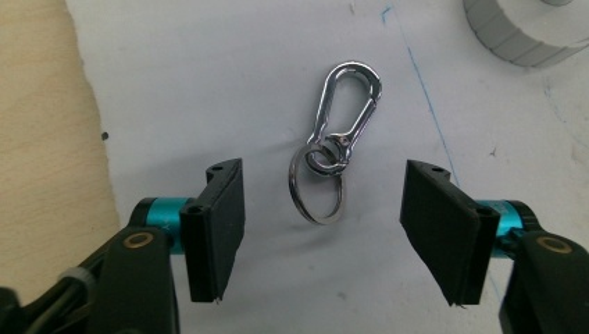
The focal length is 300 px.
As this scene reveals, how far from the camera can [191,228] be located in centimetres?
6.8

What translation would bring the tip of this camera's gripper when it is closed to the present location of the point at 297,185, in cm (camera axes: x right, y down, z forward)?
(-0.8, 0.0, 0.6)

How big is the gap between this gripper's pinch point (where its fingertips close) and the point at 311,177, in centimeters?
0.8

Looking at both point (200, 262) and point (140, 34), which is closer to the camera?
point (200, 262)

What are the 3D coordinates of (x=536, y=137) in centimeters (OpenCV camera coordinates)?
(10.3, -1.3, 12.8)

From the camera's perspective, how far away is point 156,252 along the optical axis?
0.062 meters

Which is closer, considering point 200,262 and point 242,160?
point 200,262

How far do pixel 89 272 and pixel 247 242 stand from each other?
2.32 inches

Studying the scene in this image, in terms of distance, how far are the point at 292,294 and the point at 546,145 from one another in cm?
12.4

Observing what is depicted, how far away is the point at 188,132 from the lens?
0.391ft

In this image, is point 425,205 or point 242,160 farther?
point 242,160

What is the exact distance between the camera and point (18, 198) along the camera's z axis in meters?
0.122

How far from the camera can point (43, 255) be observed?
120mm

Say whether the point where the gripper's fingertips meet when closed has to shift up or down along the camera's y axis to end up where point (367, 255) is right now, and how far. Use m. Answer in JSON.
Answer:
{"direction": "down", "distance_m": 0.027}

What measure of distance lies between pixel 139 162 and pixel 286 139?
0.058 metres

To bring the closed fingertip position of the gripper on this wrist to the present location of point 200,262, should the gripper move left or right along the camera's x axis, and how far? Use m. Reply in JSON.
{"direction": "left", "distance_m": 0.031}

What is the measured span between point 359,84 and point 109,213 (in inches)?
4.56

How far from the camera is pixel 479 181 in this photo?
0.408ft

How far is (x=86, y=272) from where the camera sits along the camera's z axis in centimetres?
6.3

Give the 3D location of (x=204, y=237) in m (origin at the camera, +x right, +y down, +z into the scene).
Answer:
(-0.020, 0.016, 0.068)

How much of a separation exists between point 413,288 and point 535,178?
0.070 metres

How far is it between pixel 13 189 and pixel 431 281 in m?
0.173

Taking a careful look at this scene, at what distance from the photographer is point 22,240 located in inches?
4.73

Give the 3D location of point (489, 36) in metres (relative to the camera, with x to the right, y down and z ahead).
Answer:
(0.082, -0.055, 0.126)

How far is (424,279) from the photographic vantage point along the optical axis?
0.120 metres
